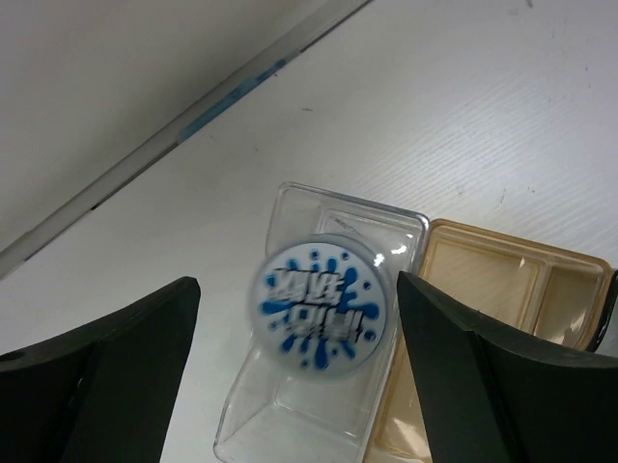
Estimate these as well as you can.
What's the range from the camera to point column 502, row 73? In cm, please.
Around 23.1 cm.
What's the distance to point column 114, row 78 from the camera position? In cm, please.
Around 22.5 cm.
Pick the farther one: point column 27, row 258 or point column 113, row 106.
Point column 27, row 258.
